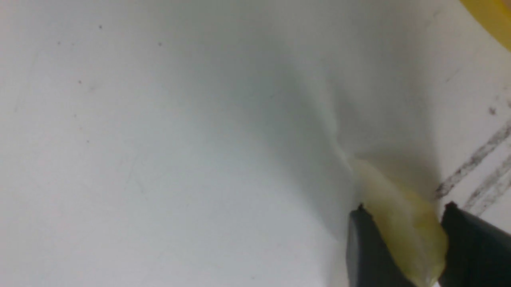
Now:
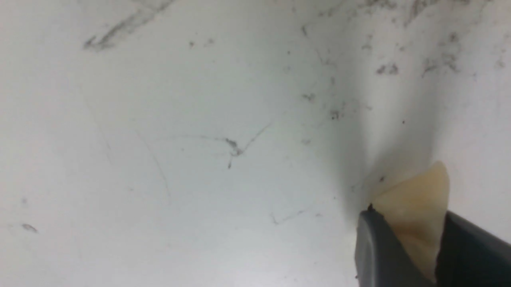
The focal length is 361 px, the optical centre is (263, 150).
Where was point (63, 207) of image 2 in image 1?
out of view
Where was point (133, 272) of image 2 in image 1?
out of view
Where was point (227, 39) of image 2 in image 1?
out of view
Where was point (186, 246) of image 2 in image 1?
out of view
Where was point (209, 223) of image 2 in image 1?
out of view
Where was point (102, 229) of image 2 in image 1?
out of view
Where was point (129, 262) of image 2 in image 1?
out of view
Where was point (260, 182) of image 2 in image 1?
out of view
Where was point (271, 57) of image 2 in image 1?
out of view
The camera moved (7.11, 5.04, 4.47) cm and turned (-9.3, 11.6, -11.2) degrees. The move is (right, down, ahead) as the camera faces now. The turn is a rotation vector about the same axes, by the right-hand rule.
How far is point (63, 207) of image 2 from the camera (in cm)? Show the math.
Match in image 1: out of view, so can't triangulate
Estimated depth ≈ 11.3 cm
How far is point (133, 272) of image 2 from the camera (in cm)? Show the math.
Match in image 1: out of view, so can't triangulate
Estimated depth ≈ 12.5 cm
